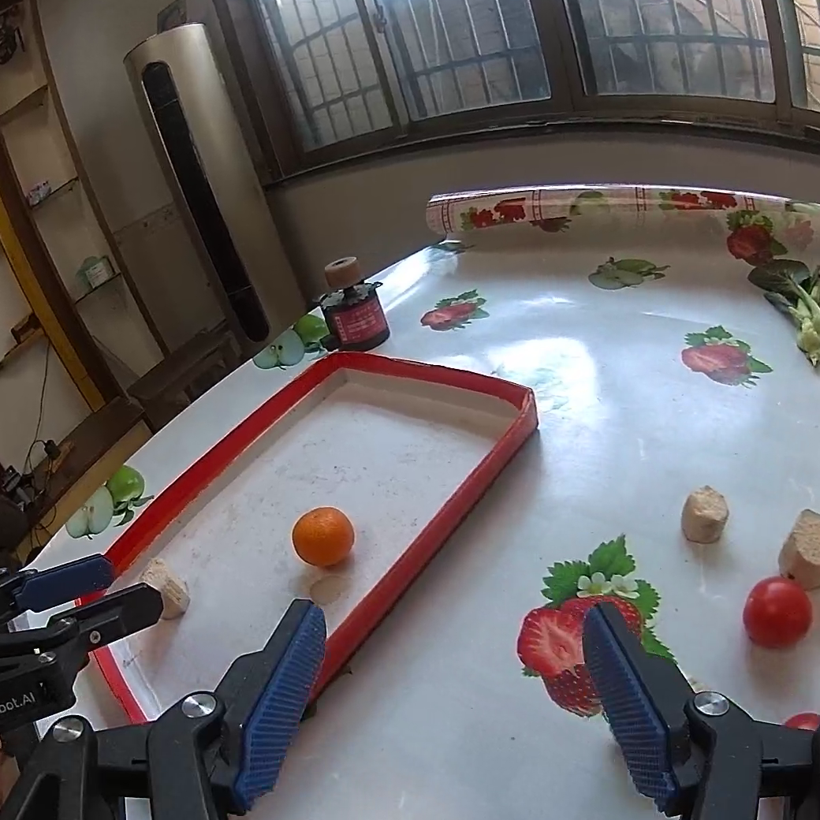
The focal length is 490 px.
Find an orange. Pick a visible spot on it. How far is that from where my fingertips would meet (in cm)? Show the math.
Where the fingertips would meet: pixel (455, 616), depth ≈ 12.9 cm
Orange: pixel (322, 535), depth ≈ 25.4 cm
Forward = object depth − fingertip depth = 25.4 − 12.9 = 12.5 cm
Right of the fingertips ≈ -7.1 cm
Down from the fingertips ≈ -0.8 cm
Distance = √(forward² + right² + down²) = √(12.5² + (-7.1)² + (-0.8)²) = 14.4 cm
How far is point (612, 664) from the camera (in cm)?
9.5
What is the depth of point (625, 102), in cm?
99.2
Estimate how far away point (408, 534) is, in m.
0.278
